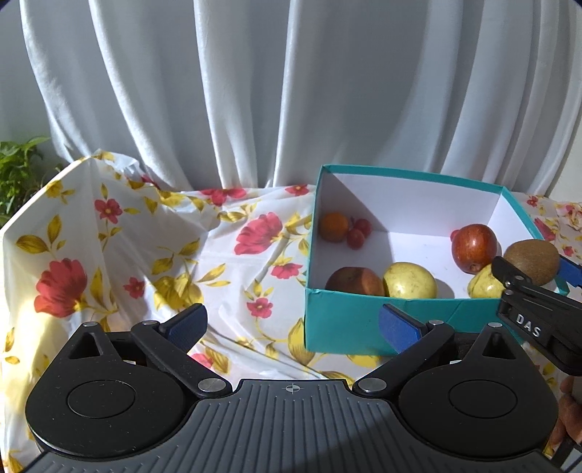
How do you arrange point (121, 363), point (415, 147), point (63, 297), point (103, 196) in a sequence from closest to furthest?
point (121, 363) → point (63, 297) → point (103, 196) → point (415, 147)

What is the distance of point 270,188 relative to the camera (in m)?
0.487

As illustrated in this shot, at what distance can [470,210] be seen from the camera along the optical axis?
34.9cm

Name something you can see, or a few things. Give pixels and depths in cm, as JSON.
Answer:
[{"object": "teal box", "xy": [364, 320], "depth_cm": 21.3}, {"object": "floral cloth", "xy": [146, 255], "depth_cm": 33.6}, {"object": "orange", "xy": [334, 226], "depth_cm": 37.6}, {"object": "red apple", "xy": [474, 247], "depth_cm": 29.7}]

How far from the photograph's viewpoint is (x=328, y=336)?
241mm

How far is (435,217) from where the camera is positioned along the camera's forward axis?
370 mm

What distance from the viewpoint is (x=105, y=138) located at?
16.03 inches

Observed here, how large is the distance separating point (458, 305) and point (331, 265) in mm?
195

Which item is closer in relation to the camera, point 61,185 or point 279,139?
point 61,185

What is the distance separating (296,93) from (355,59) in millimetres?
111

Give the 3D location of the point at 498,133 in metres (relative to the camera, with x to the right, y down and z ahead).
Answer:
(0.422, -0.218, 0.403)

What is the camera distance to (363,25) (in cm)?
30.3

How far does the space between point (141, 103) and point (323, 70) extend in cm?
29.4

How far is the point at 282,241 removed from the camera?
393 millimetres

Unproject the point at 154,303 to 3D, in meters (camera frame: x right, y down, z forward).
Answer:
(-0.161, 0.074, 0.285)

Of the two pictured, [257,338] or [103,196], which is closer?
[257,338]

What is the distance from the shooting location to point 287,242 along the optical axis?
1.293 ft

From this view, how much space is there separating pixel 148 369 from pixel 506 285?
21.5cm
